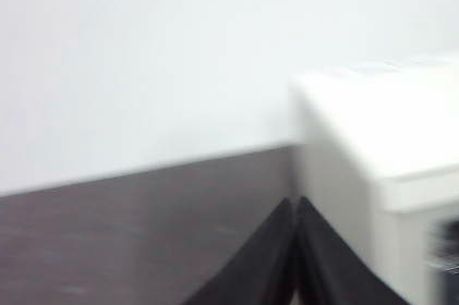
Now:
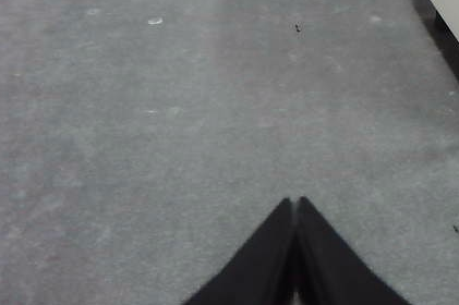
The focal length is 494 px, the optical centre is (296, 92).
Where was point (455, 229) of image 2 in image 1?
out of view
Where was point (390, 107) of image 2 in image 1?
out of view
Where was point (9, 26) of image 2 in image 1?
out of view
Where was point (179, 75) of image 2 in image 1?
out of view
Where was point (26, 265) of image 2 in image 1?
out of view
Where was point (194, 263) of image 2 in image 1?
out of view
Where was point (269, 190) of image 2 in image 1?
out of view
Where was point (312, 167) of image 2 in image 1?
out of view
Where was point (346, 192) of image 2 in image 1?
out of view
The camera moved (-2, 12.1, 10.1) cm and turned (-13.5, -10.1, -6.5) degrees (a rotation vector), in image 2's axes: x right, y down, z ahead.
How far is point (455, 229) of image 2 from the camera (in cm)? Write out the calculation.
Match in image 1: out of view, so can't triangulate
Estimated depth: about 26.4 cm
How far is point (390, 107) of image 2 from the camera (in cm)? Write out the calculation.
Match in image 1: out of view, so can't triangulate
Estimated depth: about 35.7 cm
